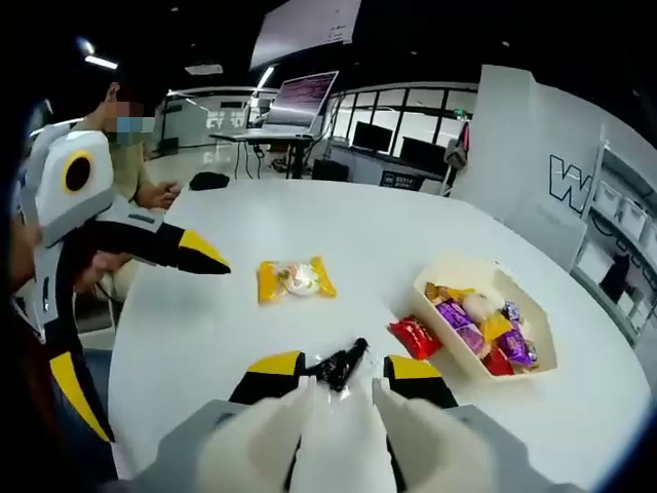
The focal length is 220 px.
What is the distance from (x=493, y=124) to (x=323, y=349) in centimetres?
284.0

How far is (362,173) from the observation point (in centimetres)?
227.6

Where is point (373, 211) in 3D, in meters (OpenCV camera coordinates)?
(0.070, -0.101, 0.467)

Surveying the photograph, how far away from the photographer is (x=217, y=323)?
151mm

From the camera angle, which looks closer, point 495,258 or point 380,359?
point 380,359

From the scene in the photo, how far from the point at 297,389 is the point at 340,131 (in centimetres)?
591.7

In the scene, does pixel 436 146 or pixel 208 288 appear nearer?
pixel 208 288

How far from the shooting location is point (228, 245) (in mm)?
246

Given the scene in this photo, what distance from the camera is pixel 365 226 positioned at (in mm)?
384

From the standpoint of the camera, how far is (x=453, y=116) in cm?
265.7

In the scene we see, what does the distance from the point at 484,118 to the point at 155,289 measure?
117.47 inches

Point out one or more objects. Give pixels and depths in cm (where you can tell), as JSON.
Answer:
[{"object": "tray", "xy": [539, 365]}, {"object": "red packet", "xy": [415, 336], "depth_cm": 17.1}, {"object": "sweets", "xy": [482, 324], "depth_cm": 16.0}, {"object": "yellow-wrapped snack", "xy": [297, 278], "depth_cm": 19.6}, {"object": "table", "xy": [205, 329], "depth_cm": 14.3}]

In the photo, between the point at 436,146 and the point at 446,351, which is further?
the point at 436,146

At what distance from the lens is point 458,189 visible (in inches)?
90.03

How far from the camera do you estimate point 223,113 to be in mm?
4170

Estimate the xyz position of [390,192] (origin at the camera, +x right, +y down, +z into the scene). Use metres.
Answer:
(0.164, -0.214, 0.687)

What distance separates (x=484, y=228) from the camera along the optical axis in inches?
24.60

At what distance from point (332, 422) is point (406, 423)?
0.07 meters
